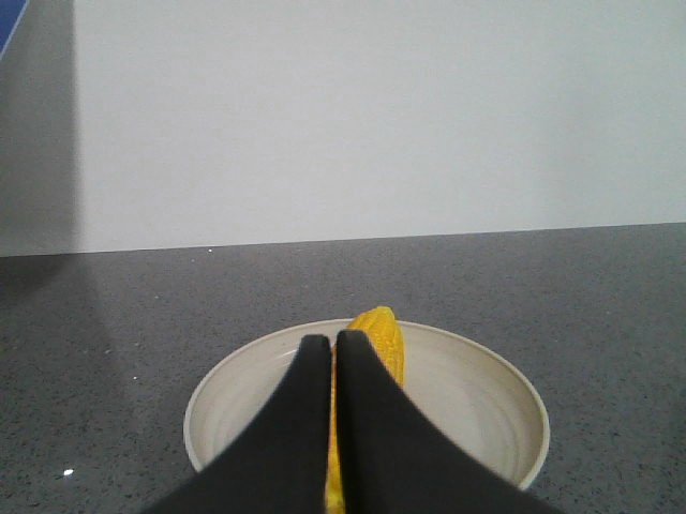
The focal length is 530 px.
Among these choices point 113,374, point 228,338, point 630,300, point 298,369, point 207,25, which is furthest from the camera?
point 207,25

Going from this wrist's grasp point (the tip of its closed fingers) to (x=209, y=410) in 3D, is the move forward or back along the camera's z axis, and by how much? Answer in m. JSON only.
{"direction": "forward", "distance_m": 0.172}

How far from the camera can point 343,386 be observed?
9.4cm

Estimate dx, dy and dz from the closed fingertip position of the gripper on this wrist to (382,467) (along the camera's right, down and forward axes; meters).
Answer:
(0.006, -0.001, -0.053)

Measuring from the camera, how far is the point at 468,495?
0.060 metres

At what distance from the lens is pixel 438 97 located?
24.92 inches

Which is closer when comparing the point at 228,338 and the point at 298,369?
the point at 298,369

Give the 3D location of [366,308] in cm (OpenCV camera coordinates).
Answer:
(3.0, 6.6, 46.3)

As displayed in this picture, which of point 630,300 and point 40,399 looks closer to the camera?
point 40,399

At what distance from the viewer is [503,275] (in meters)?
0.532

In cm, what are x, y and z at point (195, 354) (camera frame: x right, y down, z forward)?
(-10.1, 9.1, 39.7)

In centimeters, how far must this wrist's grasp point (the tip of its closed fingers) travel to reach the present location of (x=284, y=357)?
25.0

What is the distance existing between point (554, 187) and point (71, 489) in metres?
0.616

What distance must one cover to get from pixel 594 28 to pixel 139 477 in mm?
649

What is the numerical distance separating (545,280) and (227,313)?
0.307m

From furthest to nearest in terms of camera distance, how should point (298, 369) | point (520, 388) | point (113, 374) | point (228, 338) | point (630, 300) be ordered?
point (630, 300) → point (228, 338) → point (113, 374) → point (520, 388) → point (298, 369)

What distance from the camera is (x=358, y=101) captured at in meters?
0.624

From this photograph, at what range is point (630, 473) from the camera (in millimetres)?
273

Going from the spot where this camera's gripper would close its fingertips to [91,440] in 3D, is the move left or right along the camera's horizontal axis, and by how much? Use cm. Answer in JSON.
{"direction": "left", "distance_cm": 13.7}

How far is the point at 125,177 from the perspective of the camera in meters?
0.626

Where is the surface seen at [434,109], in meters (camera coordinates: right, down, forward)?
(0.124, -0.149, 0.637)

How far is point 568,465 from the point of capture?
279 mm

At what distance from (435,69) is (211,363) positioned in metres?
0.427

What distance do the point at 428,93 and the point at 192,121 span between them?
278 millimetres

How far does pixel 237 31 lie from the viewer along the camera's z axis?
1.929ft

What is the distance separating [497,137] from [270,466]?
64.2 centimetres

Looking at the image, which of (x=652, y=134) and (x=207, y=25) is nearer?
(x=207, y=25)
